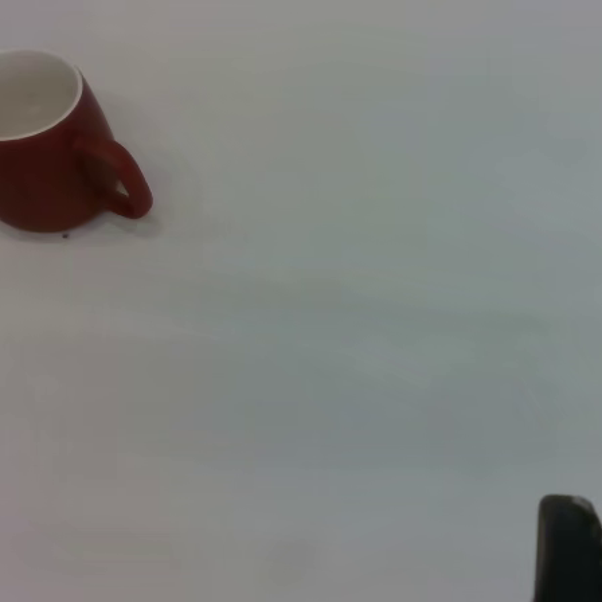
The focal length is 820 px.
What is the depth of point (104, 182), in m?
0.519
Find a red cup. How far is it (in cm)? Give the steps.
Location: (53, 148)
Endpoints: (75, 66), (75, 227)
Size in pixels = 227 - 66 = 161 px
Real size ≈ 10.4 cm
Depth = focal length * real size / size in pixels = 820 * 10.4 / 161 = 53.0 cm
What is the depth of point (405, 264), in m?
0.561
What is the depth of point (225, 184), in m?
0.584
